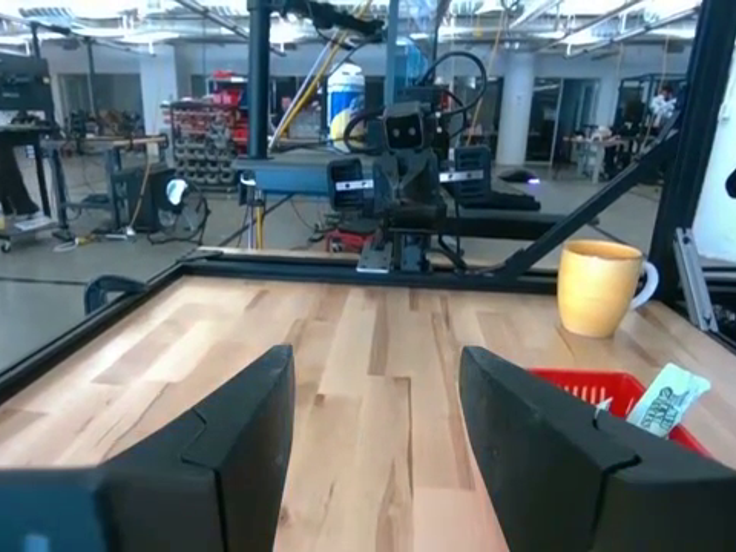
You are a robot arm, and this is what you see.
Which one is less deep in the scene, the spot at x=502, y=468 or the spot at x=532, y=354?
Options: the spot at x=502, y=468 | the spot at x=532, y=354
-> the spot at x=502, y=468
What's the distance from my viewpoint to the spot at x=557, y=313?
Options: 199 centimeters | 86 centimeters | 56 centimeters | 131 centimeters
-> 56 centimeters
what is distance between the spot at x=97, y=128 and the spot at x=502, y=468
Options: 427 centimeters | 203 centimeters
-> 427 centimeters
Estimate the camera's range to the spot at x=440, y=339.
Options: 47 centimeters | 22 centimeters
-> 47 centimeters
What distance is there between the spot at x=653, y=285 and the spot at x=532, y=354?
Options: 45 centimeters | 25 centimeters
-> 25 centimeters
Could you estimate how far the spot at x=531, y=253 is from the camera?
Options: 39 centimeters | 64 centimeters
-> 64 centimeters
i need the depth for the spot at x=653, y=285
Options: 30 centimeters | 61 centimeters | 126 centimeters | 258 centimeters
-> 61 centimeters
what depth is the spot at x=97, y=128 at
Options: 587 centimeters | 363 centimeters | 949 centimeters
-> 363 centimeters
